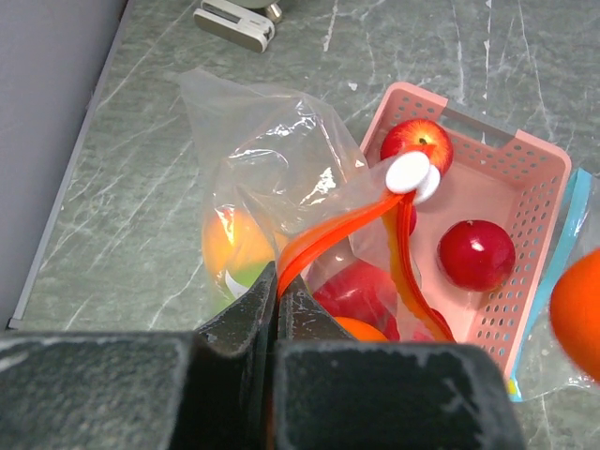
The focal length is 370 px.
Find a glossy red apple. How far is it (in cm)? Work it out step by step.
Position in the image: (475, 250)
Opposite edges: (476, 220), (476, 291)
Apparent size = 291 - 220 = 71 px
Actual size: about 7.4 cm
Depth = focal length * actual size / apparent size = 370 * 7.4 / 71 = 38.6 cm
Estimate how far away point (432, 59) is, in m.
0.504
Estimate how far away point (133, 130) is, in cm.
46.2
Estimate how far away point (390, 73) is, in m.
0.496
